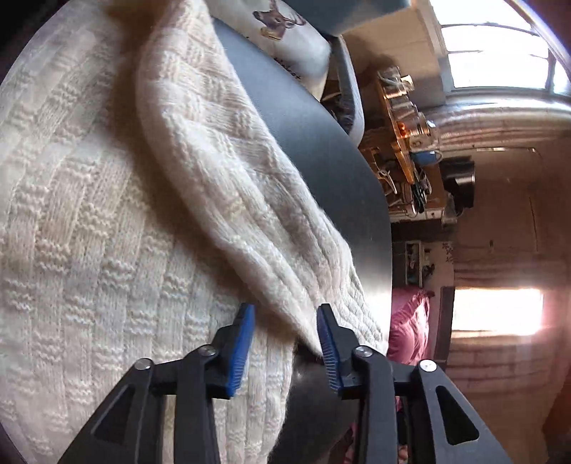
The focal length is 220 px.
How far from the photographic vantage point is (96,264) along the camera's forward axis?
0.256 feet

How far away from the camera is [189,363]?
0.224ft

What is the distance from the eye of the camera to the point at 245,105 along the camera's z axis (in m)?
0.144

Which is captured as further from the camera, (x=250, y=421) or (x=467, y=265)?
(x=467, y=265)

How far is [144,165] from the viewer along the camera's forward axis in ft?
0.331

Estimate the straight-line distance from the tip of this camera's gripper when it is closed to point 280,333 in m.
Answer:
0.056

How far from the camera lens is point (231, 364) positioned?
0.239ft

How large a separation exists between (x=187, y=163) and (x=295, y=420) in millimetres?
264

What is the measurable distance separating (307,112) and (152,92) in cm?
24.9

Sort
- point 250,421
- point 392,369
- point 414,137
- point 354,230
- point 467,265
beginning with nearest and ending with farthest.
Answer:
1. point 392,369
2. point 250,421
3. point 354,230
4. point 414,137
5. point 467,265

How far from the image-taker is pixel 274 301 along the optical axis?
0.515 feet

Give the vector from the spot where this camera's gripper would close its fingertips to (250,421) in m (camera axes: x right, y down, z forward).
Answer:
(-0.028, 0.103, 0.005)

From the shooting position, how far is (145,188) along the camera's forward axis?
0.102 m

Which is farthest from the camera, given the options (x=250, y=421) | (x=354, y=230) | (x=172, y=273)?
(x=354, y=230)

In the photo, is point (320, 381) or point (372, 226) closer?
point (320, 381)

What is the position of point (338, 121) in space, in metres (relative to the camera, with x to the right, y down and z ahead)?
(0.128, -0.307, 0.453)

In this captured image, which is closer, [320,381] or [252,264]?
[252,264]

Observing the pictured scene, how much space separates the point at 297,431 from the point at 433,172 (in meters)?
2.117

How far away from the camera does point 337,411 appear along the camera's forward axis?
27.5cm

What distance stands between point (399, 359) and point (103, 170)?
99.6 cm

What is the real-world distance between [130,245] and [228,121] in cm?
11.0

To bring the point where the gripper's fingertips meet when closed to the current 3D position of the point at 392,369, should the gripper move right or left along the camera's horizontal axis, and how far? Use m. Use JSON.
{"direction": "right", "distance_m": 0.043}

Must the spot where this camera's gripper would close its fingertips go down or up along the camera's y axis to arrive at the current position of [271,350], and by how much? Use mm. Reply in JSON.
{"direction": "down", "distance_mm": 47}

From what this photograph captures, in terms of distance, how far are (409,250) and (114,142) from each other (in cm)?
271.7

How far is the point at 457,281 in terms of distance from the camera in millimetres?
2020

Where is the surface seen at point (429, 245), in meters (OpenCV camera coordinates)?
(1.731, -0.046, 2.236)

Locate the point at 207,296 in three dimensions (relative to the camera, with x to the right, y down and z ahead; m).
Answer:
(-0.048, 0.029, 0.129)
